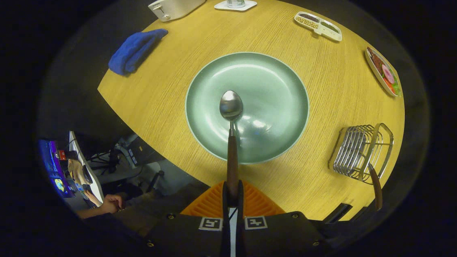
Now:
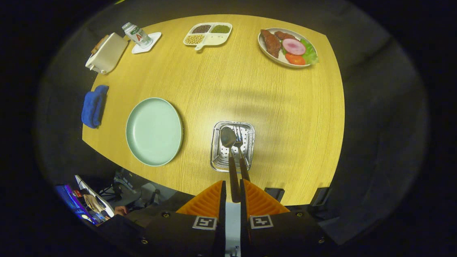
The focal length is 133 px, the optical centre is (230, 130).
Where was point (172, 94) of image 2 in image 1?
[286, 64]
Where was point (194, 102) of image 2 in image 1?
[316, 85]
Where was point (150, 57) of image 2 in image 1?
[246, 16]
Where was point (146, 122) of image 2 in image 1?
[232, 85]
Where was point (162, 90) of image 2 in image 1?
[268, 53]
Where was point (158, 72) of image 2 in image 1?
[261, 33]
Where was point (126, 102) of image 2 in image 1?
[196, 52]
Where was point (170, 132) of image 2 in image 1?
[277, 114]
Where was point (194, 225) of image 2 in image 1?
on the gripper
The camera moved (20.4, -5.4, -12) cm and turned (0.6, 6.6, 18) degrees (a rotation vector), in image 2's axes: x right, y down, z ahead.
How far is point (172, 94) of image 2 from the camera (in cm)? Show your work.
In image 1: (286, 64)
Lens distortion: too large to triangulate
Depth by eye ≈ 35.2 cm
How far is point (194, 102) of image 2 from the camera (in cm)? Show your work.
In image 1: (316, 85)
Lens distortion: too large to triangulate
Depth by eye ≈ 34.6 cm
